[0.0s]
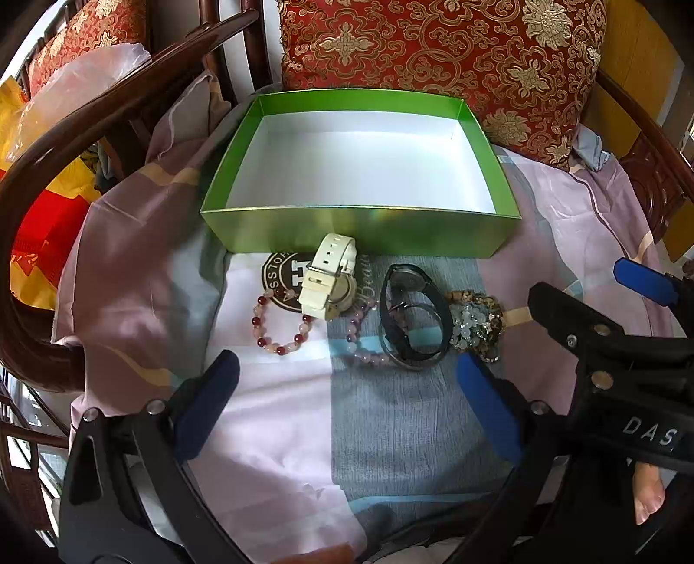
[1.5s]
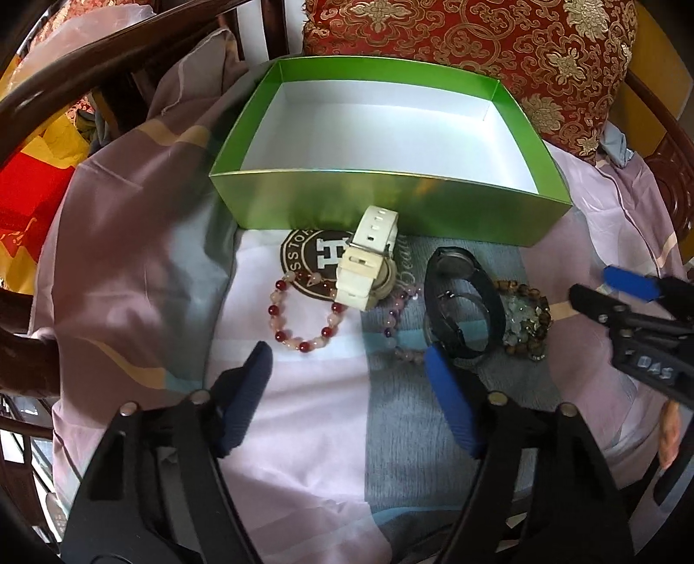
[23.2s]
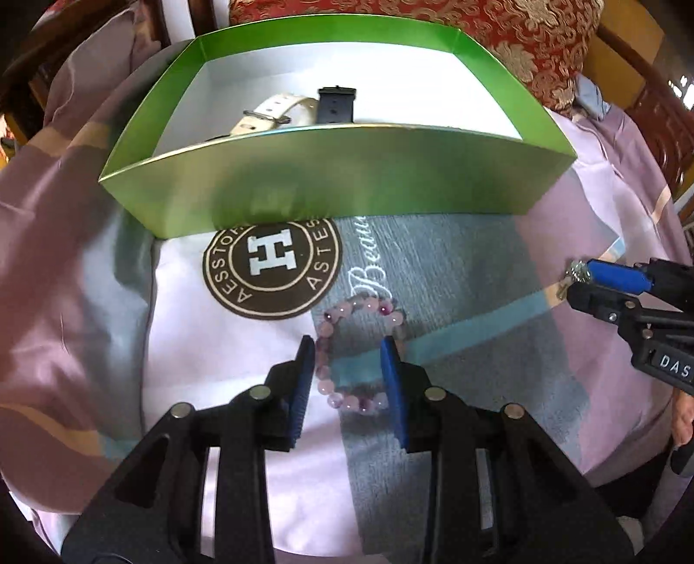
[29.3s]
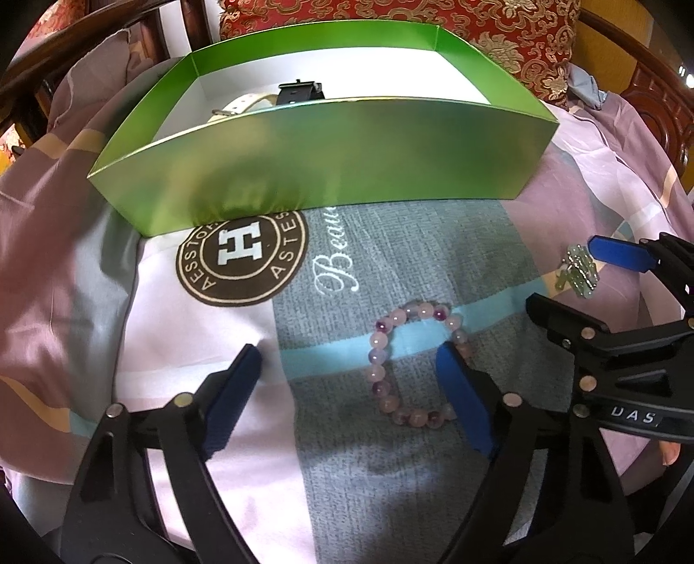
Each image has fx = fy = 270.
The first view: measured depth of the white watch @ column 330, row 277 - 7.3 inches
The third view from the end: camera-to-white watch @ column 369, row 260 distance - 5.8 inches
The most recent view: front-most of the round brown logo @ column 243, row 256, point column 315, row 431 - point column 315, row 431
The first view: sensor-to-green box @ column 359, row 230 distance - 8.7 inches
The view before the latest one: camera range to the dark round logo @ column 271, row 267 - 5.8 inches
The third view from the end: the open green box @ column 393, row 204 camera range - 7.1 inches
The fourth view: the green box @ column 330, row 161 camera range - 4.9 inches
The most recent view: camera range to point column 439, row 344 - 4.7 inches
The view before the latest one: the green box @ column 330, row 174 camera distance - 4.8 inches
